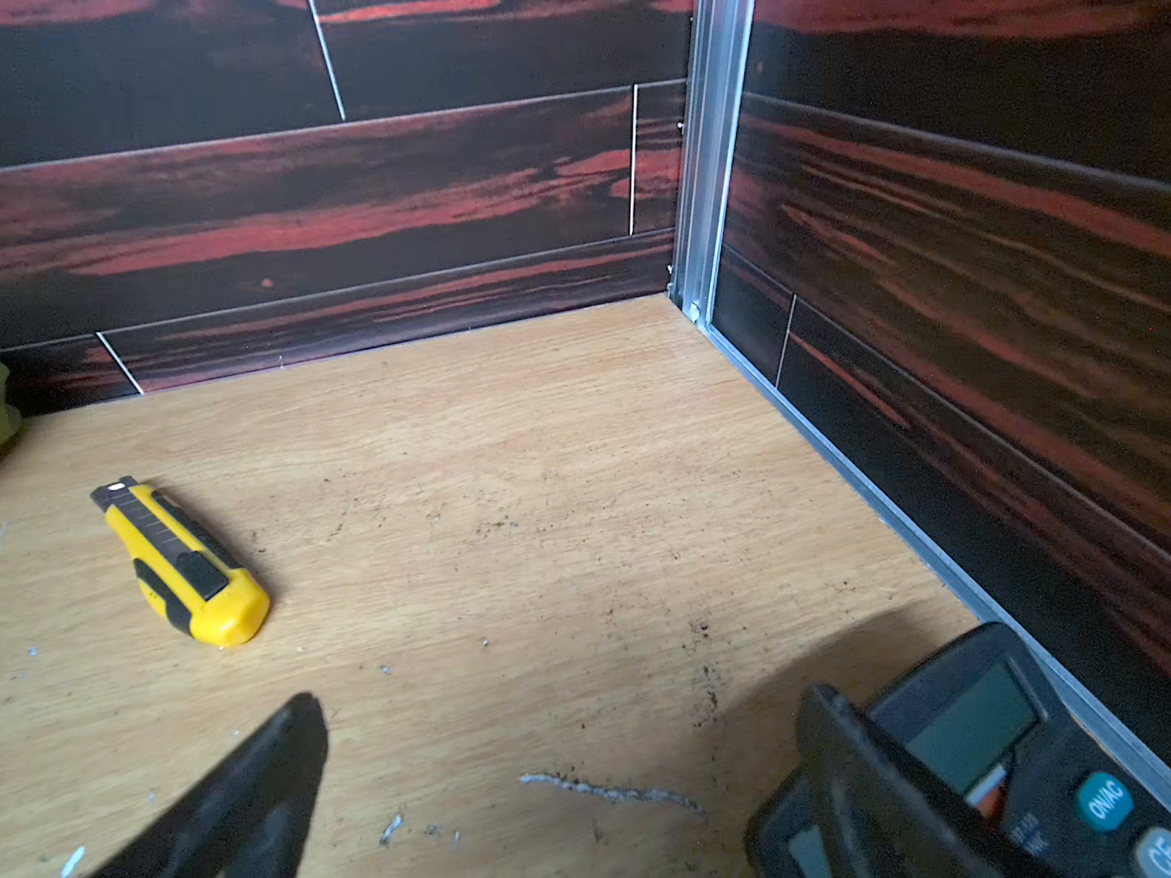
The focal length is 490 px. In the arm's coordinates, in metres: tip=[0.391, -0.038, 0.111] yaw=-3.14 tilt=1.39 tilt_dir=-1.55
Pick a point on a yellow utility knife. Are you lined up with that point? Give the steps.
Yellow utility knife: pixel (202, 593)
Going straight down, the gripper lands at: (574, 876)
Error right in the image ≈ -0.166 m
Error up in the image ≈ 0.093 m
Image right, in the arm's axes = (cos(yaw), sin(yaw)) = (cos(-3.14), sin(-3.14)) = (-1.000, -0.002)
Image up, in the arm's axes = (-sin(yaw), cos(yaw)) = (0.002, -1.000)
Move = error right × image right + error up × image up = -0.166 × (-1.000, -0.002) + 0.093 × (0.002, -1.000) = (0.166, -0.093) m
Goal = tip + move = (0.391, -0.038) + (0.166, -0.093) = (0.557, -0.131) m
Length of the move = √(0.166² + (-0.093)²) = 0.190 m
Lined up (within 0.02 m)? 0.190 ≥ 0.02, so no
